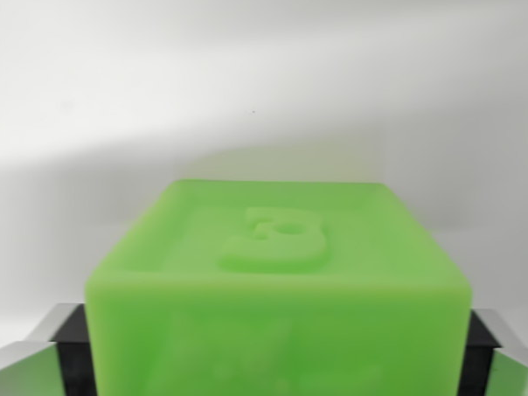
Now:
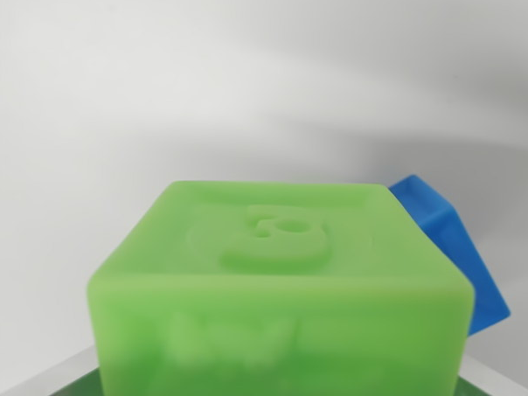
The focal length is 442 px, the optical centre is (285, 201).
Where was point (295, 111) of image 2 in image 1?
[447, 129]
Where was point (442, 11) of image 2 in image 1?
out of view
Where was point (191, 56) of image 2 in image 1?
[229, 120]
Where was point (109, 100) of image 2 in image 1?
hidden
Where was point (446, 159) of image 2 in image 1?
out of view
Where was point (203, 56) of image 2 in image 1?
[249, 111]
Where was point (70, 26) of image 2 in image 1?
[18, 164]
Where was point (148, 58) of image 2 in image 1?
[161, 156]
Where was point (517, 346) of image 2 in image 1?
out of view
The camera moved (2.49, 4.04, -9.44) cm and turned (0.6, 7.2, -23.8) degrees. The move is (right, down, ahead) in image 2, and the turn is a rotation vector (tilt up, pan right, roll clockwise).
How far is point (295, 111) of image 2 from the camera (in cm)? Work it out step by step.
Match in image 1: (447, 129)
Lens distortion: small
Corrected for the turn = (447, 129) rotated by (-0.6, -7.2, 23.8) degrees = (401, 194)
Shift in x = 401 - 295 = 106 px
Pixels from centre = 401 - 285 = 116 px
Depth = (focal length · move right - pixels from centre · move ahead) / shift = (442 · 2.49 - 116 · (-9.44)) / 106 = (1100.58 - (-1095.04)) / 106 = 2195.62 / 106 = 20.7 cm
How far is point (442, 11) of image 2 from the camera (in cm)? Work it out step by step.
Match in image 1: out of view, so can't triangulate
Estimated depth ≈ 19.4 cm
